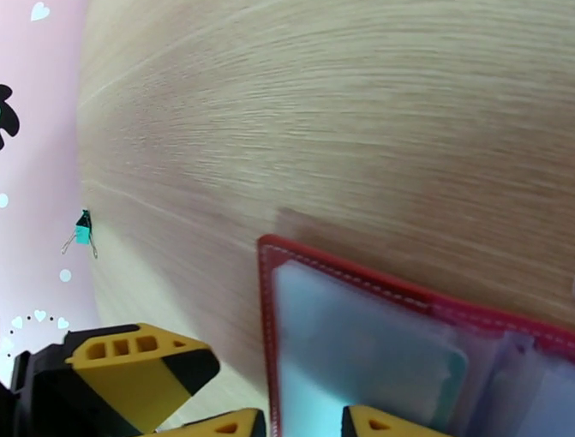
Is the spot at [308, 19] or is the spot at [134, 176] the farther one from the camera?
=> spot at [134, 176]
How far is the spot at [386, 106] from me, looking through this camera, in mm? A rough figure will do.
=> 80
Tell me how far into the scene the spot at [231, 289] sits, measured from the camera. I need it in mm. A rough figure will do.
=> 148
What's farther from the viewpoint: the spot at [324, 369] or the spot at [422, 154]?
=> spot at [324, 369]
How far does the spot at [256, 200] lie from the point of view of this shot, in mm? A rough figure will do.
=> 125
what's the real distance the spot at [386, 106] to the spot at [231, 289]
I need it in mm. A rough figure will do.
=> 99
